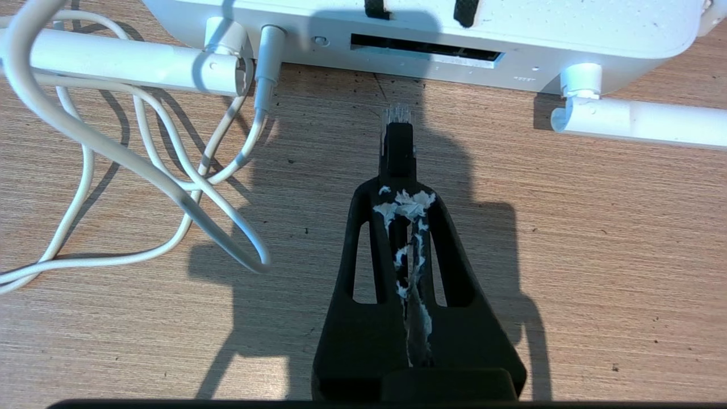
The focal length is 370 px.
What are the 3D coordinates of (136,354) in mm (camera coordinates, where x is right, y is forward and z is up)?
(-87, 139, -55)

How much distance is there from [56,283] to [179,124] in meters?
0.077

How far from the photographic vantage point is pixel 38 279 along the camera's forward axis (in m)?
0.140

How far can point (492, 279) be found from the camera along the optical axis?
0.493 ft

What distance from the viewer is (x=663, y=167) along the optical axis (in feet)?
0.525

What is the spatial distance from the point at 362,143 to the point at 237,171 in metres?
0.052

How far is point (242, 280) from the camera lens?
0.144 m

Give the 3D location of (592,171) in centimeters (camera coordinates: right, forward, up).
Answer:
(9.7, 15.8, 1.7)

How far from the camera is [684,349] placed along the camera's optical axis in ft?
0.498

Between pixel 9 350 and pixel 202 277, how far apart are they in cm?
7.5

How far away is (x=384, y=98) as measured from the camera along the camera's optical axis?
156 mm

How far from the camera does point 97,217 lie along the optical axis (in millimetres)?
144

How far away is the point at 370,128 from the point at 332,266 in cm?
5.9

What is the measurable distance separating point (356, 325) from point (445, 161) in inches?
3.71

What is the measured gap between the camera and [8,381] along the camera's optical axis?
0.136m

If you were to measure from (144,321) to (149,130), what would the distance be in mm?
73

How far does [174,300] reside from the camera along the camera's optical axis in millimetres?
142

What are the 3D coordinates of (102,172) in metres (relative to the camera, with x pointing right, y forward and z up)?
(-0.105, 0.146, 0.015)
